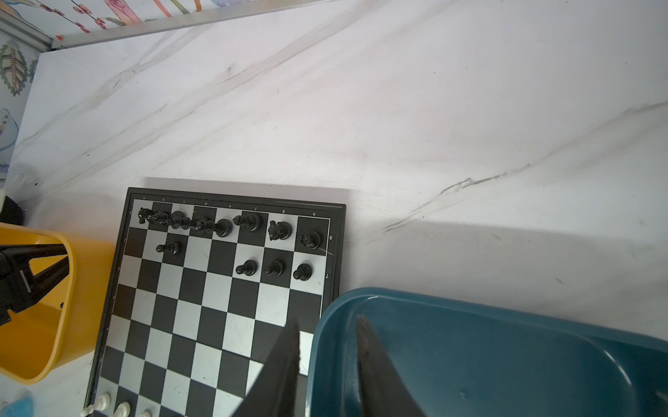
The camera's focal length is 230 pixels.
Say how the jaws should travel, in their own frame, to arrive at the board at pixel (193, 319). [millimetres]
149 mm left, 151 mm down and 121 mm forward
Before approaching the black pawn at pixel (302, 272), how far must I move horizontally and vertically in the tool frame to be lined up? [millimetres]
19 mm left and 73 mm down
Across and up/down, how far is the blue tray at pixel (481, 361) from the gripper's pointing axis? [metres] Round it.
0.14 m right and 0.12 m down
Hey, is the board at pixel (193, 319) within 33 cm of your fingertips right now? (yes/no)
yes
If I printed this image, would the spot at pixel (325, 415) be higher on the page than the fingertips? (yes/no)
no
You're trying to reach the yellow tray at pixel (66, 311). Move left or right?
left
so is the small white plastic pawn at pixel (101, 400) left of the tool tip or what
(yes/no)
yes
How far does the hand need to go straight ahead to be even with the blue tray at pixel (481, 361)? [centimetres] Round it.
6 cm
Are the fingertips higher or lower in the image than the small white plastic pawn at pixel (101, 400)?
higher
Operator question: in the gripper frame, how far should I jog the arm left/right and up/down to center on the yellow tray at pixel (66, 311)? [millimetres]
297 mm left and 145 mm down
